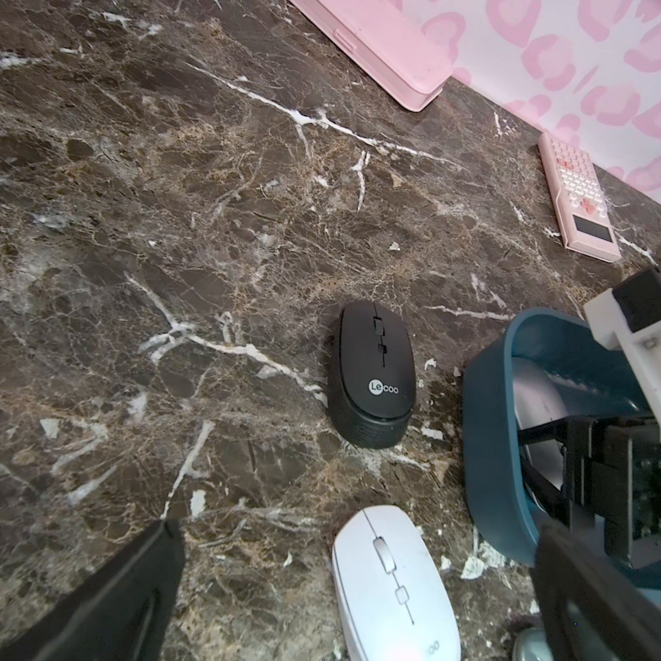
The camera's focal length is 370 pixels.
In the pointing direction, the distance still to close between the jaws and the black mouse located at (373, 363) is 5.6 inches.
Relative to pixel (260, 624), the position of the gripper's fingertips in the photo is higher.
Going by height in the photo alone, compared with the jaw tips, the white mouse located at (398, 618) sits lower.
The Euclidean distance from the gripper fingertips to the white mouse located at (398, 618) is 5.1 inches.
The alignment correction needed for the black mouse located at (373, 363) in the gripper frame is 0.4 inches to the right and 1.5 inches down.
